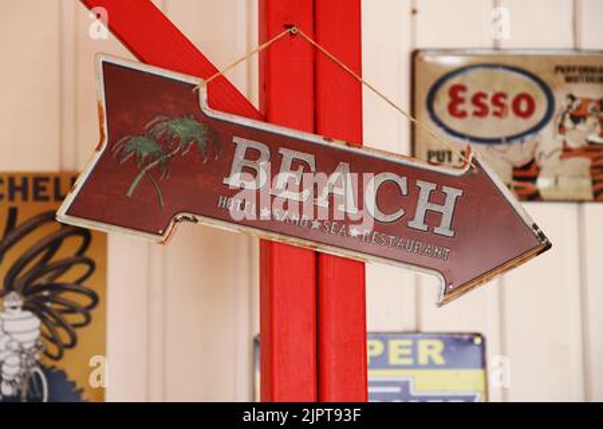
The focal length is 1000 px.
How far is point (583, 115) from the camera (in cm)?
121.5
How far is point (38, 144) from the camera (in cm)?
117.1
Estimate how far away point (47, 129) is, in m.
1.171
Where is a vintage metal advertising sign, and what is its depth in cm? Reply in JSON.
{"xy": [287, 187], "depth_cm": 89.7}
